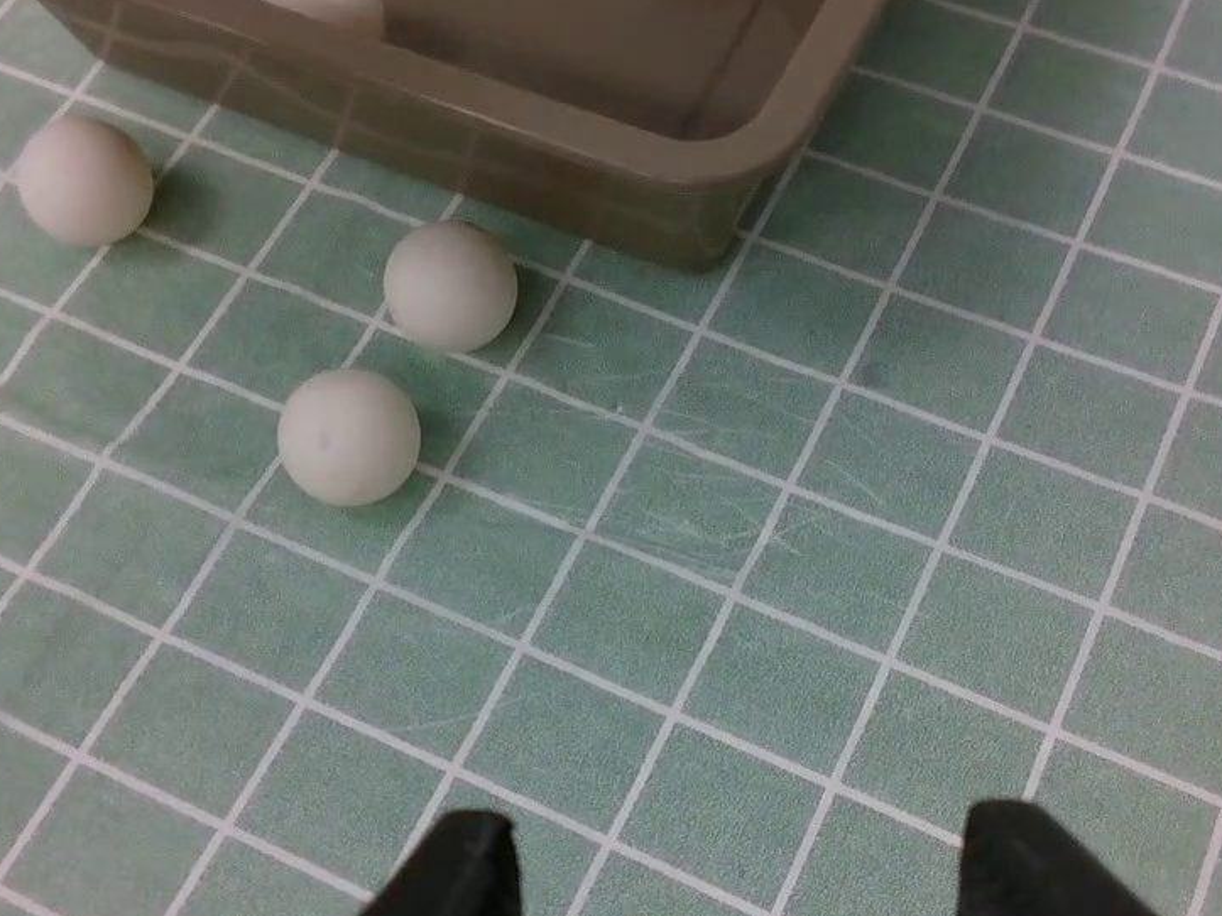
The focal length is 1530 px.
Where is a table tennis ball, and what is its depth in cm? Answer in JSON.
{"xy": [452, 269], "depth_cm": 45.2}
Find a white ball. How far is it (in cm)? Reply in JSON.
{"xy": [347, 430], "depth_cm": 42.8}
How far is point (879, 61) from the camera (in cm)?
52.9
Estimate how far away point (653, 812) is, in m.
0.411
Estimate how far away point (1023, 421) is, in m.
0.461
